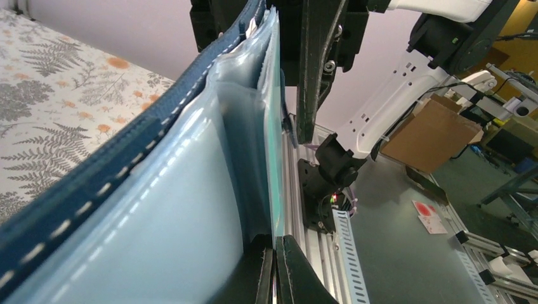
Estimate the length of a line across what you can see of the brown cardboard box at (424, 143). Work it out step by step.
Actual span ≈ 23.2 cm
Edges: (405, 163), (459, 109)
Span in the image = √((459 - 405)² + (163 - 109)²) = 76 px
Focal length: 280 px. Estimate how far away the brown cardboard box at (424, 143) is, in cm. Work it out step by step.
Depth = focal length · actual span / span in the image = 280 · 23.2 / 76 = 85.5 cm
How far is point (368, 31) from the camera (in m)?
0.697
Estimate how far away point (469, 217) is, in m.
2.633
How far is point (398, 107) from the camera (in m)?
0.448
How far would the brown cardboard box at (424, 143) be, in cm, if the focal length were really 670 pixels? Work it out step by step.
Depth = focal length · actual span / span in the image = 670 · 23.2 / 76 = 204.5 cm
